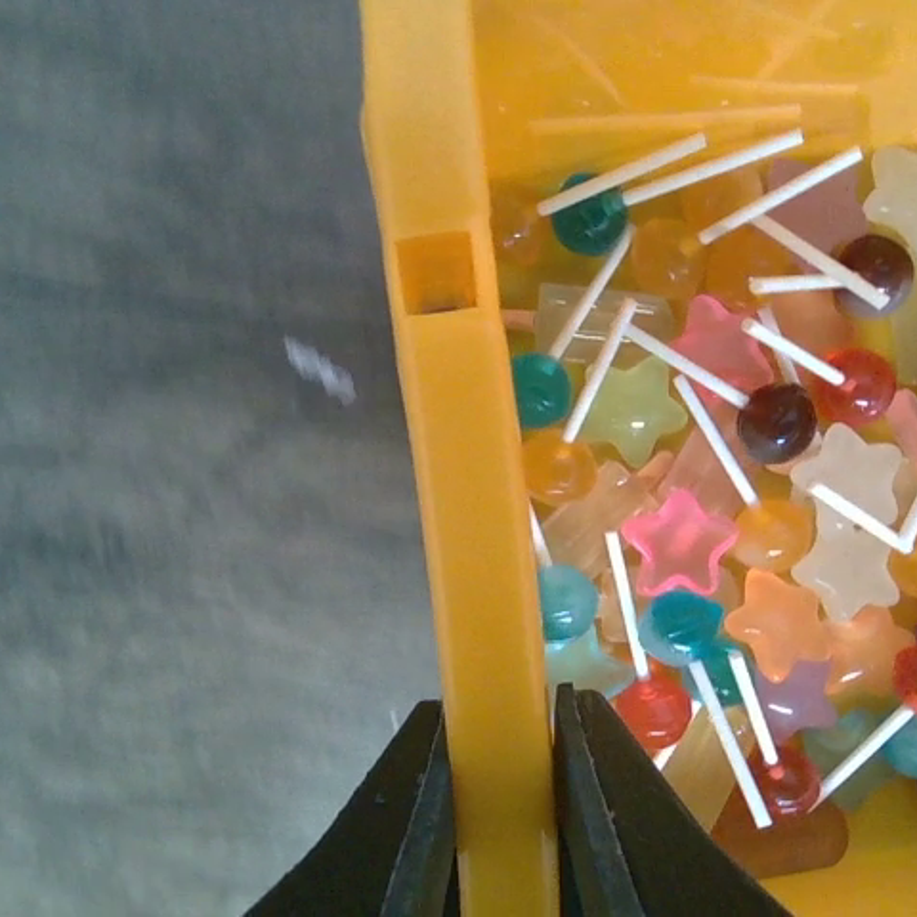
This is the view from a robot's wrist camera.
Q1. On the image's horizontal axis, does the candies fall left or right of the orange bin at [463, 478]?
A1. Right

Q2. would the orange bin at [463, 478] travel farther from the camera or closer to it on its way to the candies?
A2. Farther

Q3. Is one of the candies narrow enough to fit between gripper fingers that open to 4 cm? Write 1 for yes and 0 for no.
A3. 1

